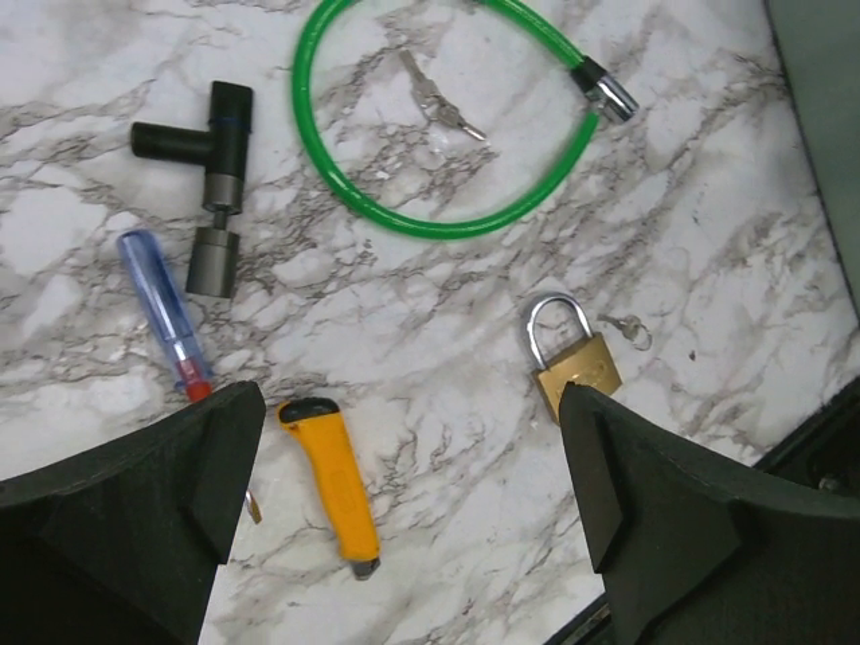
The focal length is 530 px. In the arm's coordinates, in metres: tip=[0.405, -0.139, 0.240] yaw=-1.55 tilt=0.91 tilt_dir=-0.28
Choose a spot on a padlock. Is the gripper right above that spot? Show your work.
Padlock: at (586, 363)
Spot straight below the gripper: (307, 350)
Error right in the picture ≈ 0.214 m
Error up in the picture ≈ -0.012 m
Picture right, in the arm's axes = (cos(yaw), sin(yaw)) = (cos(-1.55), sin(-1.55)) = (0.021, -1.000)
Picture up, in the arm's axes = (-sin(yaw), cos(yaw)) = (1.000, 0.021)
Move = error right · picture right + error up · picture up = 0.214 · (0.021, -1.000) + (-0.012) · (1.000, 0.021) = (-0.008, -0.214) m
New position = tip + move = (0.405, -0.139) + (-0.008, -0.214) = (0.397, -0.353) m
Length of the move = √((-0.008)² + (-0.214)²) = 0.214 m
Lined up (within 0.02 m)? 0.214 ≥ 0.02, so no
